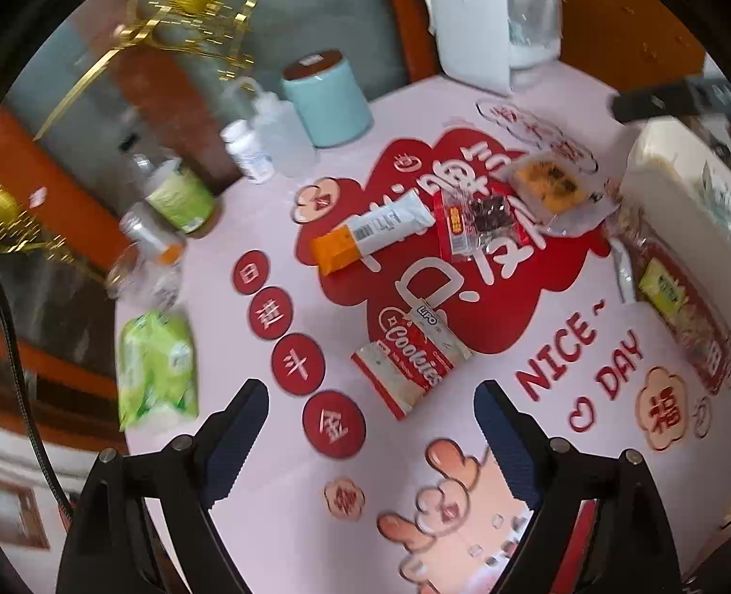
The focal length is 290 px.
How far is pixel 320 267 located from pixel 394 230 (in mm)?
84

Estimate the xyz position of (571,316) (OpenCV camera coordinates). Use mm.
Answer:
(189, 16, 220)

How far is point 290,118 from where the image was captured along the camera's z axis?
0.32 m

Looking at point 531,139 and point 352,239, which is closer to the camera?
point 352,239

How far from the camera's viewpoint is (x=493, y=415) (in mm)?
93

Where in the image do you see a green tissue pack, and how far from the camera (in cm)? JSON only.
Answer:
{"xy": [156, 368], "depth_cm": 26.2}

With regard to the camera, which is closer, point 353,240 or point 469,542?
point 469,542

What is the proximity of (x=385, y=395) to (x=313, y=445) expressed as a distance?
79mm

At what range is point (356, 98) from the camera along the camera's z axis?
1.137ft

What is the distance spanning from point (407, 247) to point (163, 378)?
0.30 m

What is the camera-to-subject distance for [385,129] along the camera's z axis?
391 millimetres

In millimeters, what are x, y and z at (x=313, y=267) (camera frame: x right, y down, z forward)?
(-56, -31, 309)

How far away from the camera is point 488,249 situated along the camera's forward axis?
26.9 centimetres

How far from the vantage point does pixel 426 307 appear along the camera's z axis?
0.804 feet

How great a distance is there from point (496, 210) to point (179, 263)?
1.411ft

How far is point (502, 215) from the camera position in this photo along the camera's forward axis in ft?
0.84

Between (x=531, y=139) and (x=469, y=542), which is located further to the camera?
(x=531, y=139)

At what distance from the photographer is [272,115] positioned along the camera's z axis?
302 millimetres
